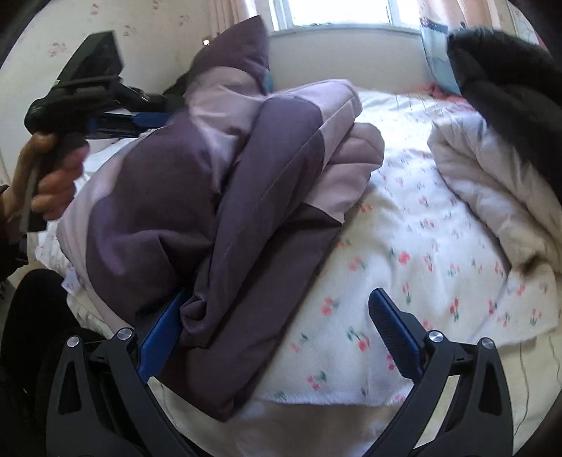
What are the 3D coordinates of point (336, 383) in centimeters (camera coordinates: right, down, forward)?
(3.1, 8.5, 9.4)

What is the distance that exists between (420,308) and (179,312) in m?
0.143

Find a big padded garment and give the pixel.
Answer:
(218, 183)

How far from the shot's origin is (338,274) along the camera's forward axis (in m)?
0.154

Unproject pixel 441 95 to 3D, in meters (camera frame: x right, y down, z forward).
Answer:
(0.778, -0.632, 0.672)

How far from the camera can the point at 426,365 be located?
5.1 centimetres

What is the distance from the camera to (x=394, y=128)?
1.495ft

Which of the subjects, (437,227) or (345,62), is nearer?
(437,227)

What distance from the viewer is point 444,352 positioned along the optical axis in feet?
0.165

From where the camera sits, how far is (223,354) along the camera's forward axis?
95 mm

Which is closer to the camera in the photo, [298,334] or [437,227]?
[298,334]

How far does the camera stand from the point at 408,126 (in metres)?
0.465

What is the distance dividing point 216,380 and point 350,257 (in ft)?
0.422

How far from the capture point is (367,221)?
0.629 ft

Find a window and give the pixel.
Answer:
(337,13)

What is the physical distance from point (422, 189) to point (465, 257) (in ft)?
0.413

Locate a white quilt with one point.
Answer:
[484,196]

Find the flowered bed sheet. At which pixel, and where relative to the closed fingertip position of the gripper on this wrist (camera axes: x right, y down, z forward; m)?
(403, 264), offset (0.091, -0.010, 0.012)

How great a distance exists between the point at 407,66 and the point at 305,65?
55.2 centimetres

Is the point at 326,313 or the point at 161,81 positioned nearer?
the point at 326,313

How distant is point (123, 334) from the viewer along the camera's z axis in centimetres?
6.1
